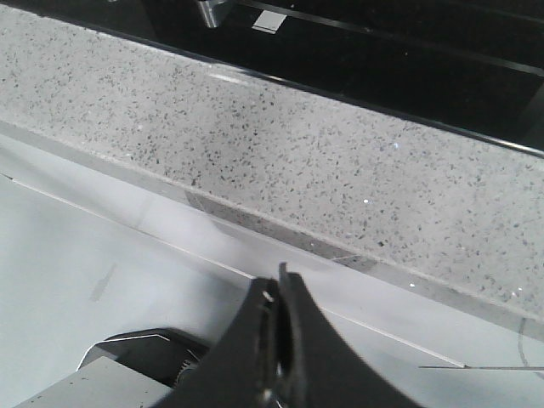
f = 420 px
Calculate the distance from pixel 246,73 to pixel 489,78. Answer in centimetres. roughly 14.6 cm
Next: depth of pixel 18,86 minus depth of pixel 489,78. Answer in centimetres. I'd say 4.6 cm.
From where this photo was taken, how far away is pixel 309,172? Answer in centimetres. Its depth is about 24.3 cm.
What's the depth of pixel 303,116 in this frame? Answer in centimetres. It's 25.8 cm away.
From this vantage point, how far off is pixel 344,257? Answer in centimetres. I'd say 23.4 cm.
